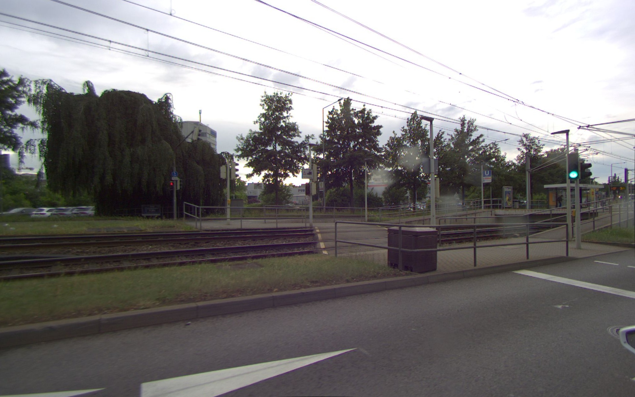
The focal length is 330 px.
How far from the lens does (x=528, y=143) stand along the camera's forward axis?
2510 inches

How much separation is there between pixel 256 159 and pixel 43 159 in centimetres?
1494

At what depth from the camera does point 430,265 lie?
264 inches

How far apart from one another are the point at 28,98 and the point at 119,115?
5.36 meters

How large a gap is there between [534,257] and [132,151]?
85.9 ft

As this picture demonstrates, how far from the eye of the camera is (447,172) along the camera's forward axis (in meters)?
47.7

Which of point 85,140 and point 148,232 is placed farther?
point 85,140

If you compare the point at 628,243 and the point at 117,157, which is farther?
the point at 117,157

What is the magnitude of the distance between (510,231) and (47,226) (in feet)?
63.3

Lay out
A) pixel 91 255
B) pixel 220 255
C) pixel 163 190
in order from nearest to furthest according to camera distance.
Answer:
1. pixel 91 255
2. pixel 220 255
3. pixel 163 190

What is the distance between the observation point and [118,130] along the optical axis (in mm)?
24245

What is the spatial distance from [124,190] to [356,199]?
28407 millimetres

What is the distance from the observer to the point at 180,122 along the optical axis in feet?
98.9

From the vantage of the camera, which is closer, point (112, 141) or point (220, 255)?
point (220, 255)

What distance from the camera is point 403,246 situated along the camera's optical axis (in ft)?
21.3

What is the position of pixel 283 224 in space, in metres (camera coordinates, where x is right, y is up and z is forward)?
(-1.77, -1.12, 15.89)

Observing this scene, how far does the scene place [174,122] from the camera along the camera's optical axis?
2893 centimetres

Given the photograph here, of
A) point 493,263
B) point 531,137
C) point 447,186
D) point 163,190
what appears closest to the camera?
point 493,263

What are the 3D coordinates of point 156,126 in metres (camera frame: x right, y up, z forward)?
(-13.31, 5.87, 26.61)

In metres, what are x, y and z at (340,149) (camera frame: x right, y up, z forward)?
(2.36, 5.69, 37.48)

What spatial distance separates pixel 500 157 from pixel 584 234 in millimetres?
49857

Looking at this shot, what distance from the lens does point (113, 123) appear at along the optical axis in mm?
23889

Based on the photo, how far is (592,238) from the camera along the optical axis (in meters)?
12.0
